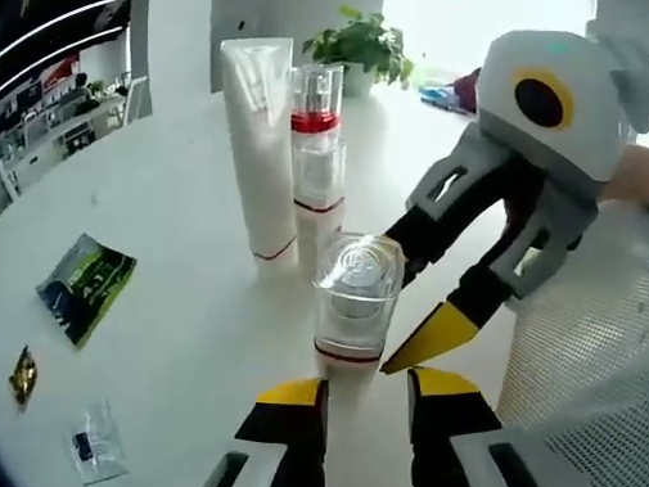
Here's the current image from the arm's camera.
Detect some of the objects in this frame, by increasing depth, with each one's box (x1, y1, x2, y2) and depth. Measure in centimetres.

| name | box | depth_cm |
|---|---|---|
| clear plastic bottle | [314, 233, 404, 365] | 9.3 |
| white squeeze tube | [221, 39, 297, 271] | 12.2 |
| clear plastic bottle | [292, 64, 346, 278] | 15.6 |
| green potted plant | [303, 6, 414, 96] | 74.5 |

